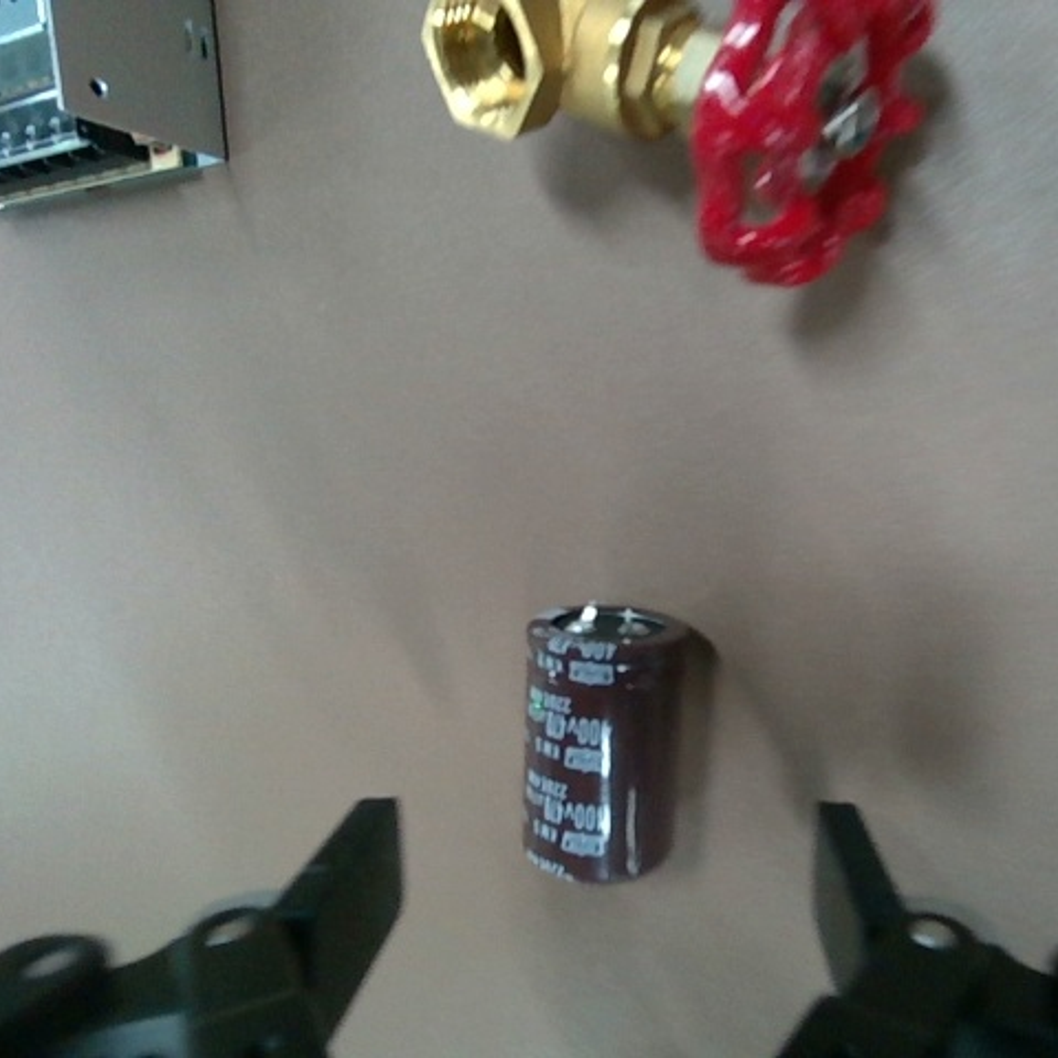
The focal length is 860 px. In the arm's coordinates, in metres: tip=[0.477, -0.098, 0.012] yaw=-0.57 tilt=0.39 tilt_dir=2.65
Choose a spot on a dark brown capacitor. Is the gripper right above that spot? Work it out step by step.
Dark brown capacitor: pixel (602, 741)
Going straight down, the gripper lands at: (605, 861)
Error right in the image ≈ 0.004 m
Error up in the image ≈ 0.027 m
Image right, in the arm's axes = (cos(yaw), sin(yaw)) = (cos(-0.57), sin(-0.57)) = (0.842, -0.540)
Image up, in the arm's axes = (-sin(yaw), cos(yaw)) = (0.540, 0.842)
Move = error right × image right + error up × image up = 0.004 × (0.842, -0.540) + 0.027 × (0.540, 0.842) = (0.018, 0.021) m
Target = tip + move = (0.477, -0.098) + (0.018, 0.021) = (0.495, -0.077) m
Length of the move = √(0.018² + 0.021²) = 0.028 m
Lined up (within 0.02 m)? 0.028 ≥ 0.02, so no
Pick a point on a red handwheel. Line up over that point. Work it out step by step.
Red handwheel: pixel (787, 128)
Going straight down, the gripper lands at: (605, 861)
Error right in the image ≈ 0.043 m
Error up in the image ≈ 0.119 m
Image right, in the arm's axes = (cos(yaw), sin(yaw)) = (cos(-0.57), sin(-0.57)) = (0.842, -0.540)
Image up, in the arm's axes = (-sin(yaw), cos(yaw)) = (0.540, 0.842)
Move = error right × image right + error up × image up = 0.043 × (0.842, -0.540) + 0.119 × (0.540, 0.842) = (0.100, 0.077) m
Target = tip + move = (0.477, -0.098) + (0.100, 0.077) = (0.577, -0.021) m
Length of the move = √(0.100² + 0.077²) = 0.126 m
Lined up before moving (within 0.02 m)? 0.126 ≥ 0.02, so no
